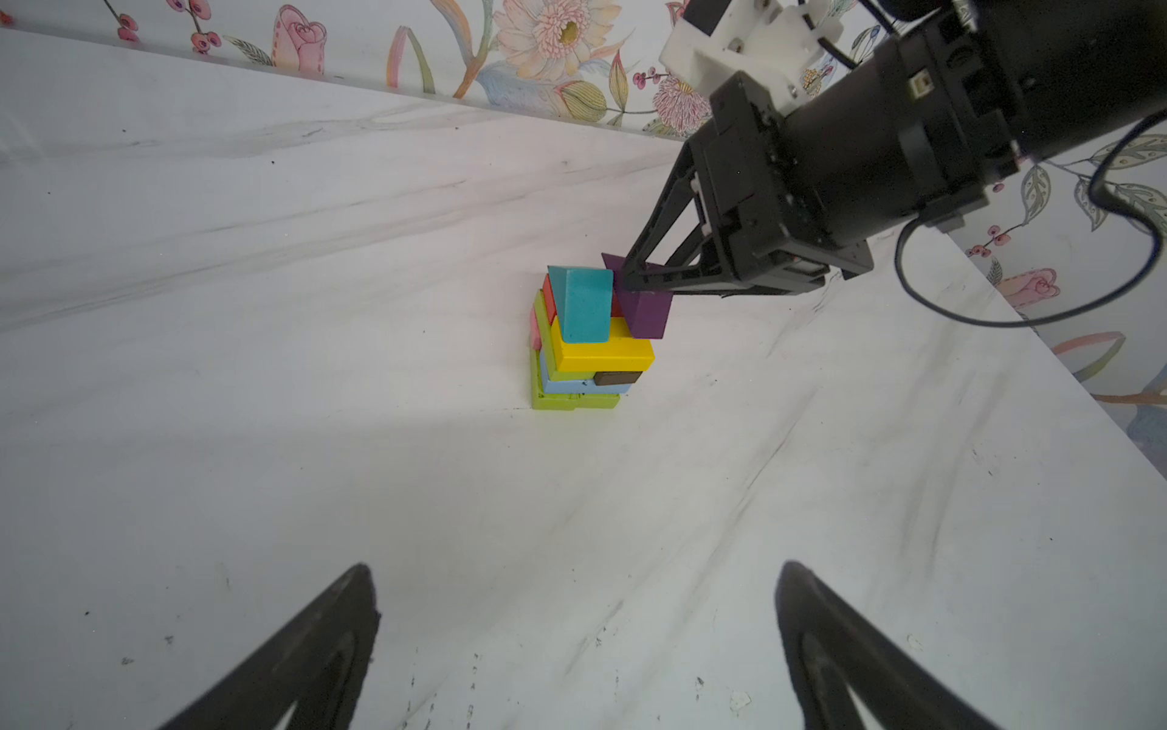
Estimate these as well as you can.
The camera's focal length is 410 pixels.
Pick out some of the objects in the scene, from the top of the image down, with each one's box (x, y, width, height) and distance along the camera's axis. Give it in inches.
1. blue block: [548, 266, 65, 78]; 9.4 in
2. yellow block: [550, 317, 105, 55]; 9.9 in
3. green block: [529, 349, 91, 62]; 10.9 in

